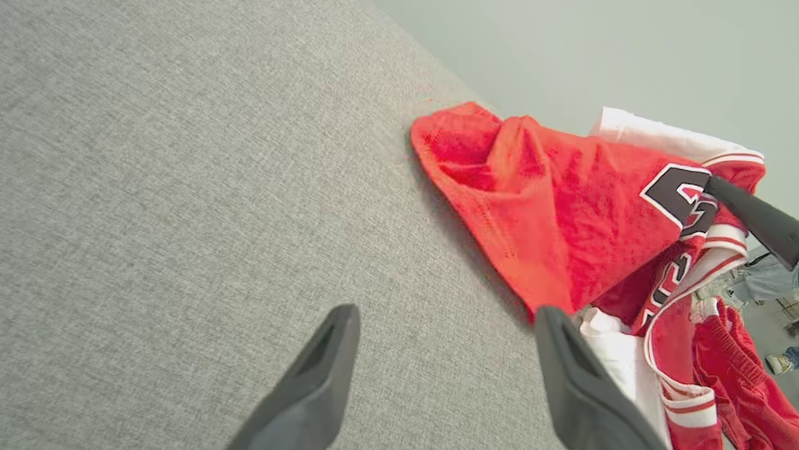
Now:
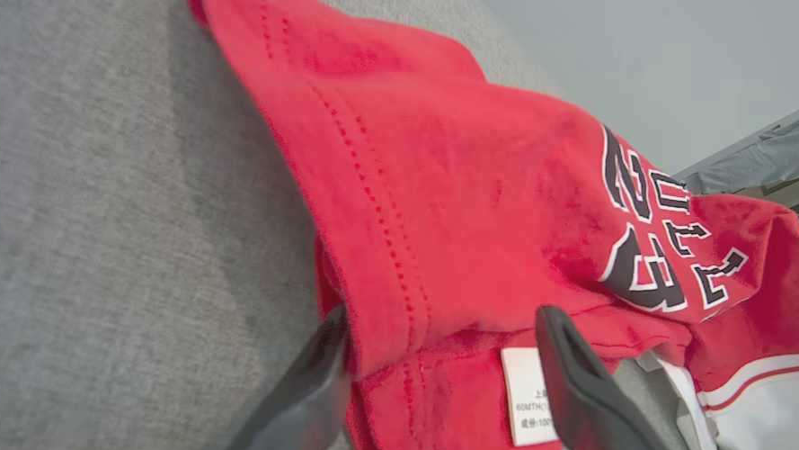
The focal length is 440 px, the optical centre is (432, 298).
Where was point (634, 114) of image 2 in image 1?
hidden
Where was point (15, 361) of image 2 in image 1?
[310, 272]
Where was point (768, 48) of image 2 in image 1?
[781, 170]
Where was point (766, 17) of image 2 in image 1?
[774, 146]
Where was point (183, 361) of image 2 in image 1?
[364, 289]
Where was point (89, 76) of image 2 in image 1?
[336, 174]
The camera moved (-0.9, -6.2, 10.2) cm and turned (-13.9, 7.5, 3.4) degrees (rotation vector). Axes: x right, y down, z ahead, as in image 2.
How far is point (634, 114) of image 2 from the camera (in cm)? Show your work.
In image 1: hidden, so can't triangulate
Estimated depth ≈ 69.9 cm
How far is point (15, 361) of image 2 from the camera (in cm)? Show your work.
In image 1: (310, 272)
Lens distortion: too large to triangulate
Estimated depth ≈ 7.0 cm
